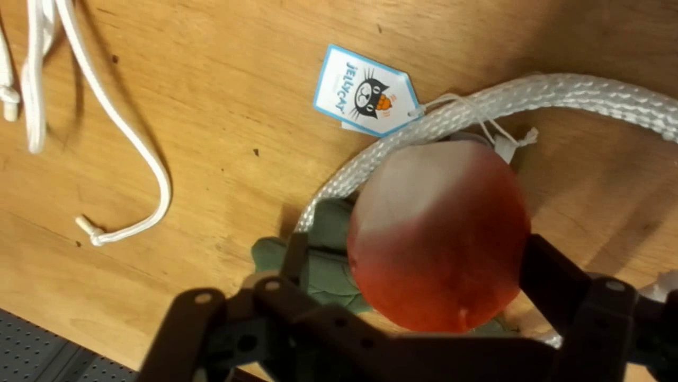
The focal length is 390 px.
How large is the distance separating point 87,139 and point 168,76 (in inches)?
3.38

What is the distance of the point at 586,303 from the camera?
0.330 feet

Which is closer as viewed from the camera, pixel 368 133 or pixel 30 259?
pixel 368 133

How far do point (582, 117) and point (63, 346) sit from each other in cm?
102.2

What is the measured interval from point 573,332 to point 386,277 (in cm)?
7.5

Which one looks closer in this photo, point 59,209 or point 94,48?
point 94,48

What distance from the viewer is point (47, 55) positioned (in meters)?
0.229

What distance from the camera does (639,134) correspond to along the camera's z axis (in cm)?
16.3

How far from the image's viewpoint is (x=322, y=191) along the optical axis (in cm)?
21.2

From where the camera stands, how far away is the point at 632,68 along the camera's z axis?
0.501 feet

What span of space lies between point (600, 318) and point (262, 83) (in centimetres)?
17.1

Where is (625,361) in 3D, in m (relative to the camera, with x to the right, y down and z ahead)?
(0.059, 0.035, 0.081)

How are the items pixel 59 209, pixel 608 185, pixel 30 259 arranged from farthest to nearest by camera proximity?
pixel 30 259
pixel 59 209
pixel 608 185

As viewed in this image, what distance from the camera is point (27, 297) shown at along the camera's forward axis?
1.241 ft

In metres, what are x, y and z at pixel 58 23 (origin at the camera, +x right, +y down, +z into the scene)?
(-0.152, -0.092, 0.209)

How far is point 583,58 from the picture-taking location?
156 mm

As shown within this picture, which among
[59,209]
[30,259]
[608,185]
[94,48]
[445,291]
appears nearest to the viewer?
[445,291]

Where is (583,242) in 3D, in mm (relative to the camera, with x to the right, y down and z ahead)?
(121, 24, 194)

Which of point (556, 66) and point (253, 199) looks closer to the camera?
point (556, 66)

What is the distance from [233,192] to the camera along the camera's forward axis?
0.241 metres

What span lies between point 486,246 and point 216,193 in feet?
0.551

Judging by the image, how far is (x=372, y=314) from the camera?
256mm

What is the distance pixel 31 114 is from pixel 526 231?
0.281m
